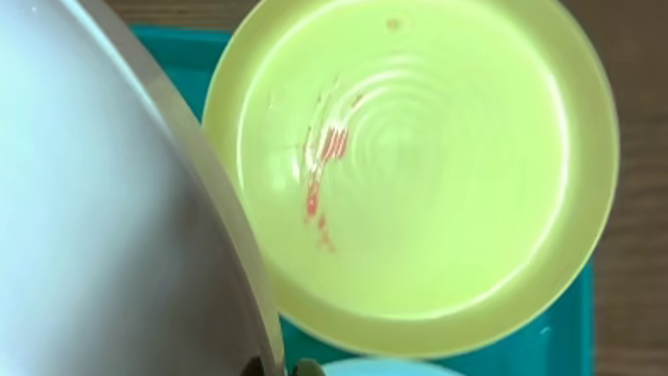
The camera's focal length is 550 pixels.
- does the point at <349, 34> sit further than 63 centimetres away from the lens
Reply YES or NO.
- NO
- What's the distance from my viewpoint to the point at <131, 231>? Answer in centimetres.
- 9.5 centimetres or so.
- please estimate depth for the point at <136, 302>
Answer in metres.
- Depth: 0.098 metres.
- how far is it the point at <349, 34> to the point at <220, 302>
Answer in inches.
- Close to 7.7 inches.
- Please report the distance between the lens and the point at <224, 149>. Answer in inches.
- It's about 9.7 inches away.
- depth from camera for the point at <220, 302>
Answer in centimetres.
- Close to 9.4 centimetres.
